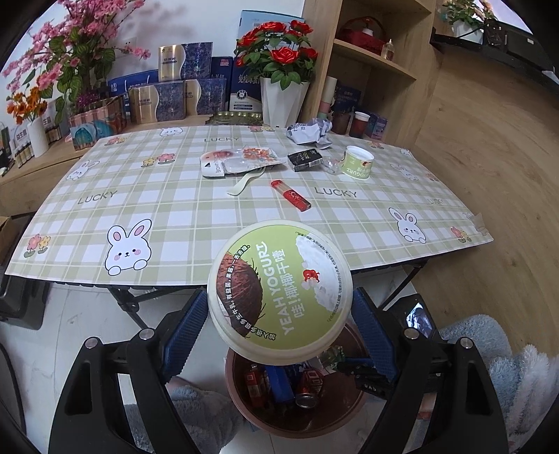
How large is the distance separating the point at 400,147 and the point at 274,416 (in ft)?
3.520

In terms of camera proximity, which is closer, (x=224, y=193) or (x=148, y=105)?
(x=224, y=193)

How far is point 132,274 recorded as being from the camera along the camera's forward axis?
210 mm

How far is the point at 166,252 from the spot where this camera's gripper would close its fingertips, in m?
0.179

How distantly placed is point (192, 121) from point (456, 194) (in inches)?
41.96

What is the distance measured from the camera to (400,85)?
26.25 inches

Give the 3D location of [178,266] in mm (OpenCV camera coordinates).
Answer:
(-118, 41, 232)

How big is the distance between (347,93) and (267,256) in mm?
1072

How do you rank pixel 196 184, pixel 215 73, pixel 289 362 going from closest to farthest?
pixel 289 362 < pixel 196 184 < pixel 215 73

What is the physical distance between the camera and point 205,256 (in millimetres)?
249

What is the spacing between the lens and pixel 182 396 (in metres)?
0.281

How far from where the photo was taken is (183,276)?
22.4 centimetres

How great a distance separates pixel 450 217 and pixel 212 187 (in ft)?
1.911

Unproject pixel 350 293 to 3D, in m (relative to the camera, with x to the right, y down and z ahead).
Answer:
(0.041, 0.034, 0.113)

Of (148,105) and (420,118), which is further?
(420,118)

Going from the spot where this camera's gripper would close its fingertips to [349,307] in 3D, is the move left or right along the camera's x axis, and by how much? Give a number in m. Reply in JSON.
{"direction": "right", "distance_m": 0.040}

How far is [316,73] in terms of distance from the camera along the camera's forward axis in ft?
1.915

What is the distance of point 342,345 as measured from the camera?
39.0 cm

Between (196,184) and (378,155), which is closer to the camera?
(196,184)

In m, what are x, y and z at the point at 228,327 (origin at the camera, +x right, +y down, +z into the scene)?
(-0.025, 0.047, 0.098)

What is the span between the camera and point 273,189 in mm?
373

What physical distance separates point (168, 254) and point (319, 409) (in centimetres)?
44.0

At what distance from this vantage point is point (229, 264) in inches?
4.49

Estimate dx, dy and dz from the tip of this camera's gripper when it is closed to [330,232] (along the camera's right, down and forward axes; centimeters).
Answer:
(7.8, -3.4, 18.4)

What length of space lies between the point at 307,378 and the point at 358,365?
0.236 meters

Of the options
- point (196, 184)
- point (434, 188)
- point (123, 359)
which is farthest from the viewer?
point (434, 188)

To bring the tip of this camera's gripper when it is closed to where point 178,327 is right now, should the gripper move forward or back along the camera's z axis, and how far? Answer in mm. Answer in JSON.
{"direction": "back", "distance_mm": 55}
